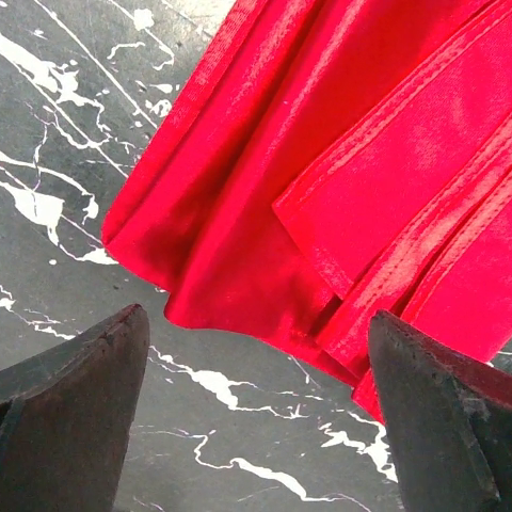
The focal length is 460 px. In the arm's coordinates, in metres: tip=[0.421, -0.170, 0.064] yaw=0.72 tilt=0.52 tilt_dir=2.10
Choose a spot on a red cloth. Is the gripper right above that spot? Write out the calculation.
Red cloth: at (409, 148)
Where the gripper would land: (248, 275)
Offset right in the picture ≈ 0.063 m
Offset up in the picture ≈ 0.047 m
Picture right, in the arm's axes = (cos(yaw), sin(yaw)) = (cos(0.72), sin(0.72)) = (0.752, 0.659)
Picture up, in the arm's axes = (-sin(yaw), cos(yaw)) = (-0.659, 0.752)
Move = offset right · picture right + offset up · picture up = 0.063 · (0.752, 0.659) + 0.047 · (-0.659, 0.752) = (0.016, 0.077) m
New position = tip + move = (0.421, -0.170) + (0.016, 0.077) = (0.437, -0.093) m
Distance to move = √(0.016² + 0.077²) = 0.079 m
Lined up (within 0.02 m)? 0.079 ≥ 0.02, so no
